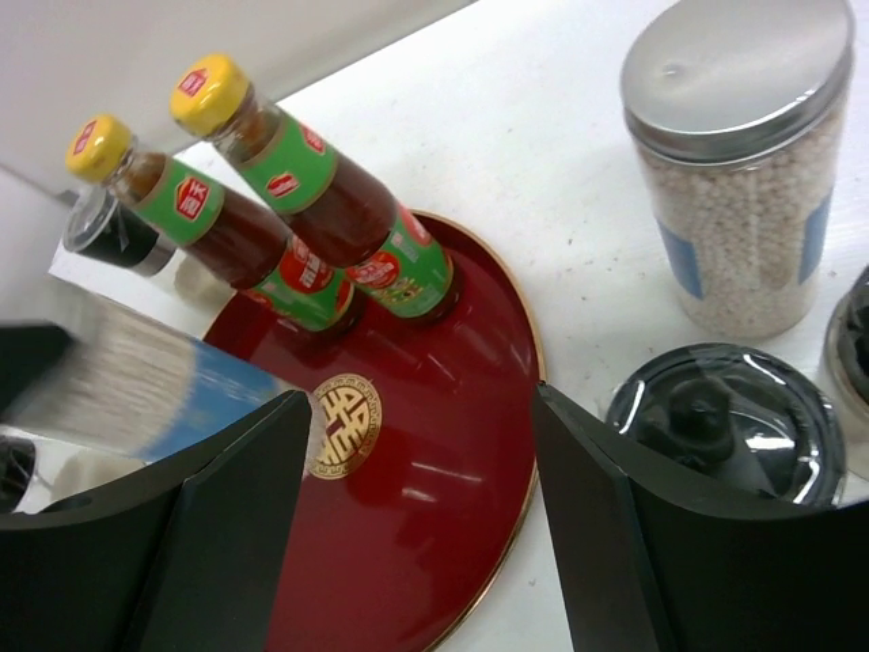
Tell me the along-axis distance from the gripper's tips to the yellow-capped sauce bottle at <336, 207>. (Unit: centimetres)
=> 13 centimetres.
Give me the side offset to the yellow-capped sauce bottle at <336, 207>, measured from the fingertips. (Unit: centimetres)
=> 4 centimetres left.
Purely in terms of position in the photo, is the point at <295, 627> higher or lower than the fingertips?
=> Lower.
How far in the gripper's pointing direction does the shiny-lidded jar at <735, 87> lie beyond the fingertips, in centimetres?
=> 6 centimetres.
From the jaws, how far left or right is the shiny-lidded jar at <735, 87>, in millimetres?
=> 86 millimetres right.
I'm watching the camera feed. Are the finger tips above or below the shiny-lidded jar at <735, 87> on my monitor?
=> Below.
